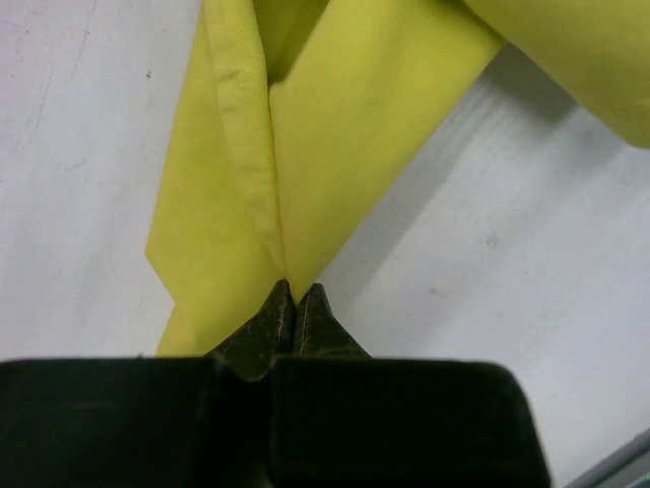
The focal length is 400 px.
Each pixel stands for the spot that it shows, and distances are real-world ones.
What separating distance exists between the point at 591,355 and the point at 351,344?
16.6 centimetres

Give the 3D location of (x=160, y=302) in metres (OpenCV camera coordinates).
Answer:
(-0.082, 0.029, 0.208)

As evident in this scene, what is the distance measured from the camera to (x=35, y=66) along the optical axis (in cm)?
16.9

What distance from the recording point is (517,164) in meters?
0.16

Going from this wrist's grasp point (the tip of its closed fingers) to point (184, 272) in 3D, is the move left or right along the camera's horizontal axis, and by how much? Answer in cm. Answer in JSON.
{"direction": "left", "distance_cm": 5.6}

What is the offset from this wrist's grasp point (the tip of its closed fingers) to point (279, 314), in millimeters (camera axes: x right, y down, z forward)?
(-5, 1, -41)

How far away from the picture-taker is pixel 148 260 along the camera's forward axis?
0.19 meters

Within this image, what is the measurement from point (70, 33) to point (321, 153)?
119 millimetres

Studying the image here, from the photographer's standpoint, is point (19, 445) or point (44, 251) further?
point (44, 251)

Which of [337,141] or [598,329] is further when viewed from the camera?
[598,329]

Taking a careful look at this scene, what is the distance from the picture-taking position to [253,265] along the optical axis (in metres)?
0.17

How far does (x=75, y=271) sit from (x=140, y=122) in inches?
3.55

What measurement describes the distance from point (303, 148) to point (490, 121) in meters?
0.08

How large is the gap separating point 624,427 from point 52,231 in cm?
31.1

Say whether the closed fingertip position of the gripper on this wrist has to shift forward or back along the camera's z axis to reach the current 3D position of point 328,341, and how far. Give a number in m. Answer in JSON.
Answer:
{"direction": "back", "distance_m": 0.060}

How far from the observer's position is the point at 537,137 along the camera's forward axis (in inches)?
6.20

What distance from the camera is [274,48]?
150mm

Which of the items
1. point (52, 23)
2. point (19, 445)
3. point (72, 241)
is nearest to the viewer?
point (19, 445)

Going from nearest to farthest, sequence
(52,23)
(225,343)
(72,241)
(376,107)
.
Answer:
1. (225,343)
2. (376,107)
3. (52,23)
4. (72,241)

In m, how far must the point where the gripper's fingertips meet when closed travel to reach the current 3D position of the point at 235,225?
0.04

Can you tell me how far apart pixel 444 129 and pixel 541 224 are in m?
0.06

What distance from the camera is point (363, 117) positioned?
5.31 inches

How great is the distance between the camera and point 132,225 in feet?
0.63

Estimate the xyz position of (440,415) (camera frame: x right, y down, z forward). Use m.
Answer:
(0.010, 0.013, 0.032)

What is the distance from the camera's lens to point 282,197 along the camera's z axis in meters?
0.15

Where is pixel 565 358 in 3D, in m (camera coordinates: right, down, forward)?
(0.122, 0.054, 0.194)

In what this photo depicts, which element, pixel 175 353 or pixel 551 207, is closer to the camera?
pixel 551 207
